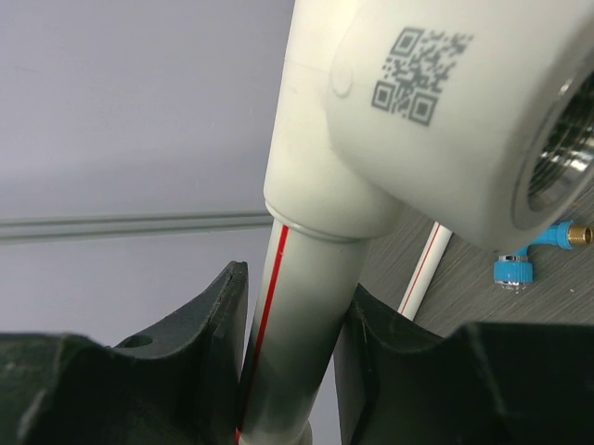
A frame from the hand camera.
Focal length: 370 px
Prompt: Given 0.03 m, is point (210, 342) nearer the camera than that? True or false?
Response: false

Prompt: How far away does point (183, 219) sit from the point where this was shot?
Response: 0.700 m

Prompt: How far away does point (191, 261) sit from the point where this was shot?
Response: 0.672 m

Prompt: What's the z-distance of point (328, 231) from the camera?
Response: 0.084 m

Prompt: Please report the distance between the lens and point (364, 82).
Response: 0.063 m

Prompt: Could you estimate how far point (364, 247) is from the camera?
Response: 0.092 m

